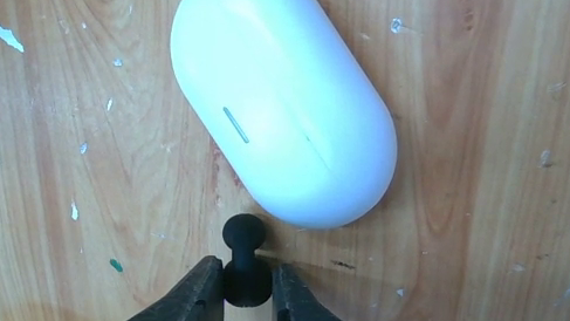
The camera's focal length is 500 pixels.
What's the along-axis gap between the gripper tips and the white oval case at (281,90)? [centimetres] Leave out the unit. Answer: 0.8
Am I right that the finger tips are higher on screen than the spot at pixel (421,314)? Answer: yes
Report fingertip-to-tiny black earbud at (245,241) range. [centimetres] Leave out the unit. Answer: 1.0
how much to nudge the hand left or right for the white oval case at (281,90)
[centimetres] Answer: right: 0.9
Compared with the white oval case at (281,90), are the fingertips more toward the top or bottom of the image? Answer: bottom
